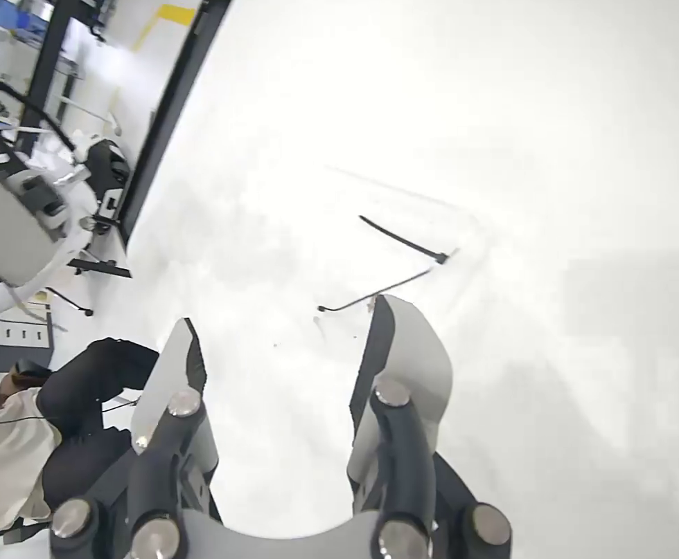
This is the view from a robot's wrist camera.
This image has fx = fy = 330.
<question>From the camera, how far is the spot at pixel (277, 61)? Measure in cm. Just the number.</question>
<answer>32.7</answer>
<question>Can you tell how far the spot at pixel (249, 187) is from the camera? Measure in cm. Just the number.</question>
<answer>32.2</answer>
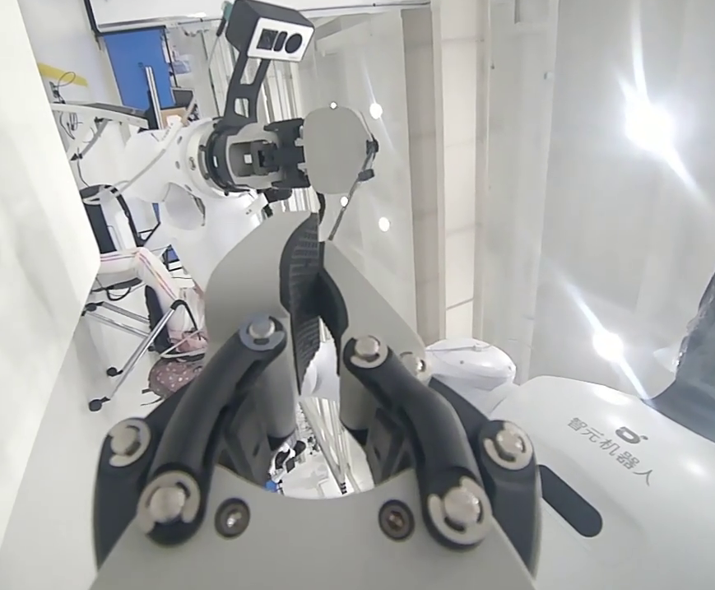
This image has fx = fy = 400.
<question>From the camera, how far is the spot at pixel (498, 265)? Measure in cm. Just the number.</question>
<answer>415.5</answer>
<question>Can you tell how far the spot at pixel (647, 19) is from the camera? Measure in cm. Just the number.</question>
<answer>231.0</answer>
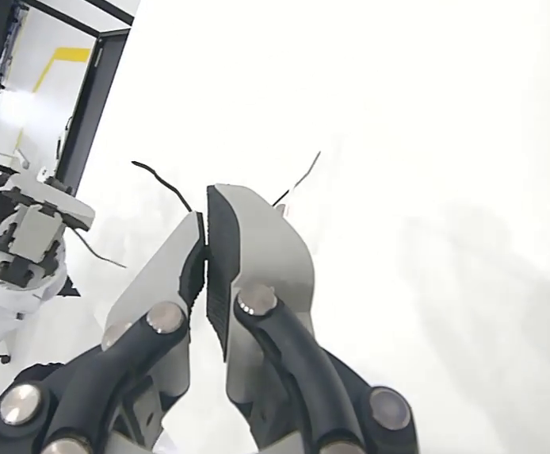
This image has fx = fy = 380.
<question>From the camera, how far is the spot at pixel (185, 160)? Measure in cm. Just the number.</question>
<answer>41.4</answer>
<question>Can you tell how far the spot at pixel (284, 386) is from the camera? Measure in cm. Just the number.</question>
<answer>7.7</answer>
